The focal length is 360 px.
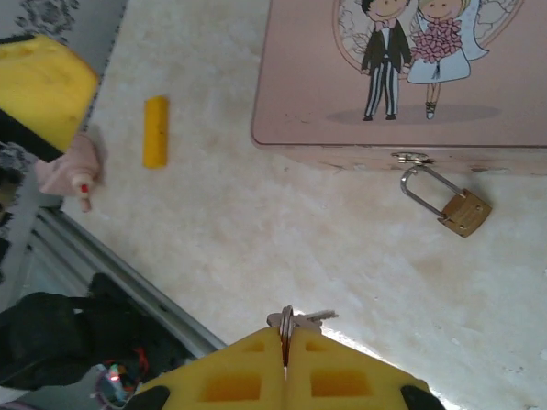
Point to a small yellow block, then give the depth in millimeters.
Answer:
(154, 131), 463 millimeters

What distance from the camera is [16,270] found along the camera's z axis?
63.6 centimetres

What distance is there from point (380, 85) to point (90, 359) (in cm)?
38.1

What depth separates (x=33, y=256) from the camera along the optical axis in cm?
62.5

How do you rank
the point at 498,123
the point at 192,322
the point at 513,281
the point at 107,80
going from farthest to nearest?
the point at 107,80
the point at 192,322
the point at 513,281
the point at 498,123

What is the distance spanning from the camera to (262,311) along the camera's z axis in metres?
0.361

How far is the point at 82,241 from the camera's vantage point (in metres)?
0.551

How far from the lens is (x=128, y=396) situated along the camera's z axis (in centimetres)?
44.1

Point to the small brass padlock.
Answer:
(464, 213)

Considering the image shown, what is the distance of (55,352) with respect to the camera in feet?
1.106

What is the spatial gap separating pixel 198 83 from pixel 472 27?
325 millimetres

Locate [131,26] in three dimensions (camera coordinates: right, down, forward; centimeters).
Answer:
(-21.3, -26.9, 54.6)

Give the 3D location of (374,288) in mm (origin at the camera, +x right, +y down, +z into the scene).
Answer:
(86, 71, 304)

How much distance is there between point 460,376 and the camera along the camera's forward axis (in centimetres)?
26.2

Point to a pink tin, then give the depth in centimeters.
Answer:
(418, 71), 22.1 centimeters

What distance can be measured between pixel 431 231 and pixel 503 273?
57 millimetres

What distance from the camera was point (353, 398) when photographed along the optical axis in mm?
59

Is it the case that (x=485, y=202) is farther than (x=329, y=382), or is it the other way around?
(x=485, y=202)

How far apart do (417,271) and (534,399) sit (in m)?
0.112

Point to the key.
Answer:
(304, 317)

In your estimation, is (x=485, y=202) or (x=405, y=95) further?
(x=485, y=202)
